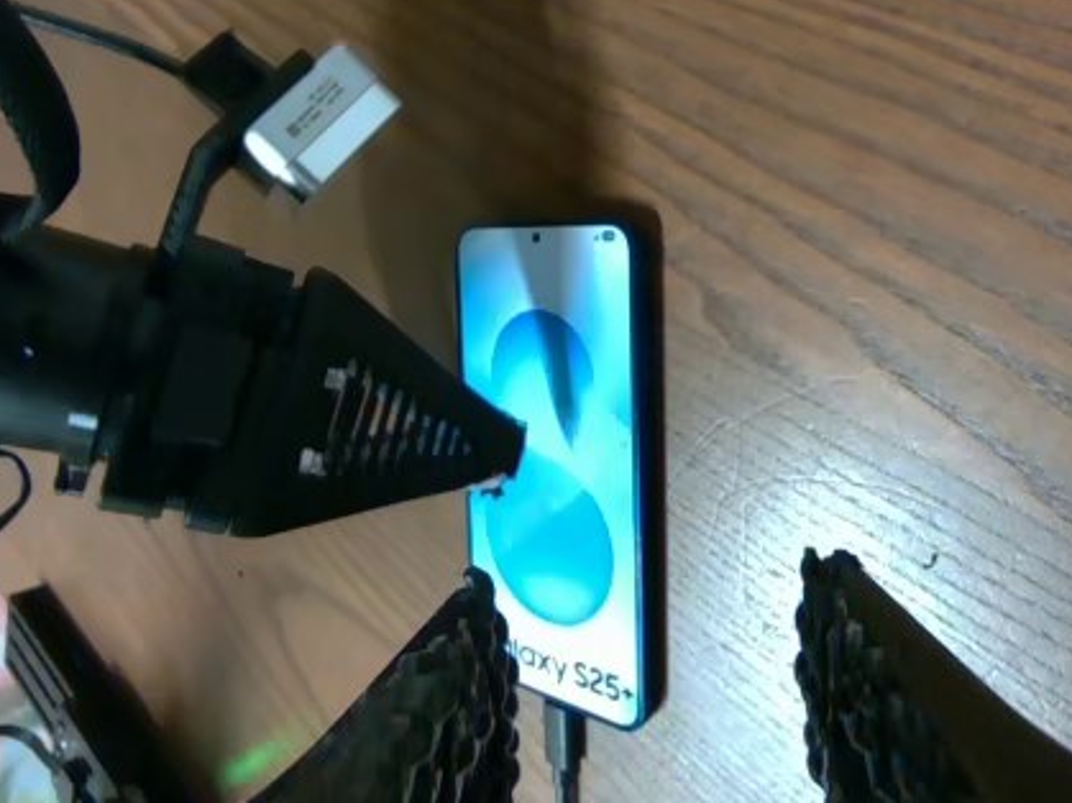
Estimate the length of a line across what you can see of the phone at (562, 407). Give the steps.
Actual size ≈ 15.5 cm
Endpoints: (554, 225), (576, 706)
Size in the image = sqrt((576 - 554)^2 + (706 - 225)^2) = 482 px
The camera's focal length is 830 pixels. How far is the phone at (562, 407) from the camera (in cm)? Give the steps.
Depth = focal length * actual size / size in the image = 830 * 15.5 / 482 = 26.7 cm
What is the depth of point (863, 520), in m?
0.21
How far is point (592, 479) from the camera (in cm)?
25.2
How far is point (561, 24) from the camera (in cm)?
25.2
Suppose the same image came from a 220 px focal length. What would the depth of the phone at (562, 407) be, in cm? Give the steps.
Depth = focal length * actual size / size in the image = 220 * 15.5 / 482 = 7.1 cm
